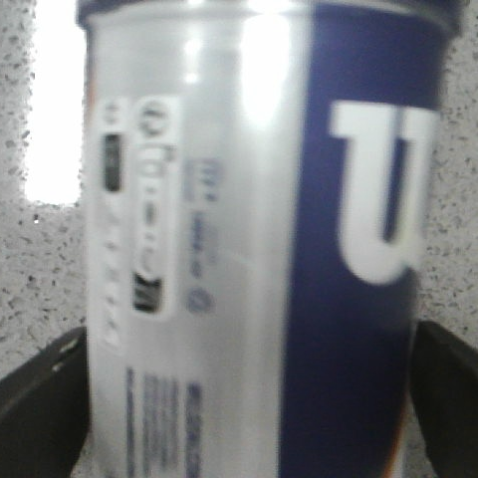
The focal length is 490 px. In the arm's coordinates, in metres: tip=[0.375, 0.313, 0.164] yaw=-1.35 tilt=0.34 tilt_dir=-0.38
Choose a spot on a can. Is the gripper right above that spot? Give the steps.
Can: pixel (262, 129)
Going straight down, the gripper lands at: (266, 362)
Gap right in the picture ~ -0.007 m
Gap up in the picture ~ 0.050 m
Picture right, in the arm's axes = (cos(yaw), sin(yaw)) = (cos(-1.35), sin(-1.35)) = (0.219, -0.976)
Picture up, in the arm's axes = (-sin(yaw), cos(yaw)) = (0.976, 0.219)
Move = gap right * picture right + gap up * picture up = -0.007 * (0.219, -0.976) + 0.050 * (0.976, 0.219) = (0.047, 0.018) m
Target = tip + move = (0.375, 0.313) + (0.047, 0.018) = (0.422, 0.331) m
Length of the move = sqrt(0.047**2 + 0.018**2) = 0.050 m
Lined up (within 0.02 m)? 0.050 >= 0.02, so no
